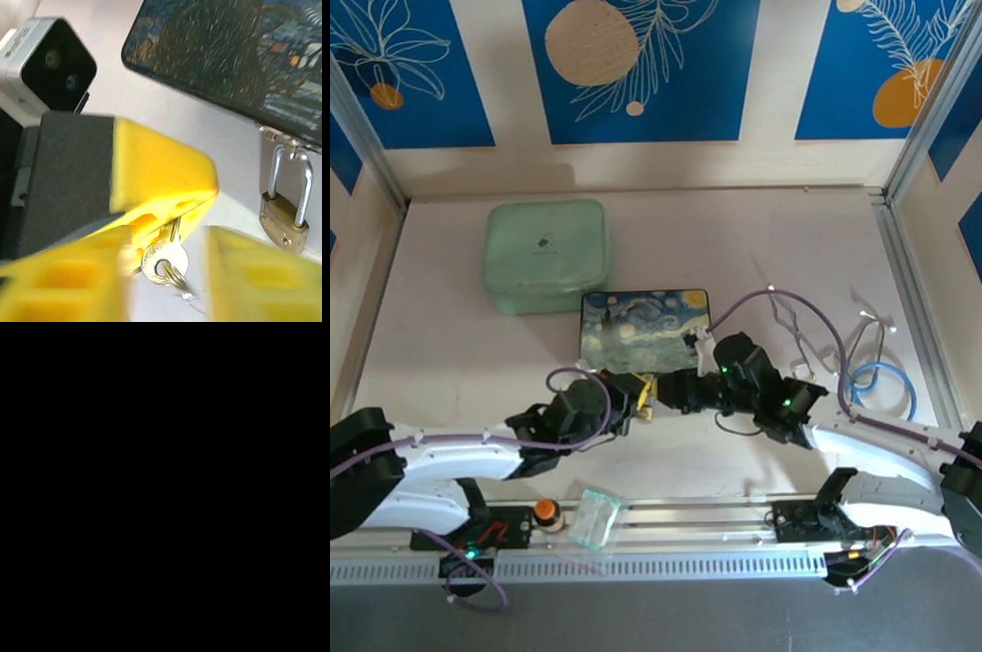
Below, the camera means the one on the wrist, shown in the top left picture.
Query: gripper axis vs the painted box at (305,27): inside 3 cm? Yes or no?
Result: No
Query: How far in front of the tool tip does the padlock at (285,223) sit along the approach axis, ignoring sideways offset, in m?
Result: It's 0.066 m.
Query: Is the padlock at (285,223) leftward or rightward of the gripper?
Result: Right, as far as I can tell.
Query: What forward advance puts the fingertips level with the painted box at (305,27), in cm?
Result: 6.7 cm more.
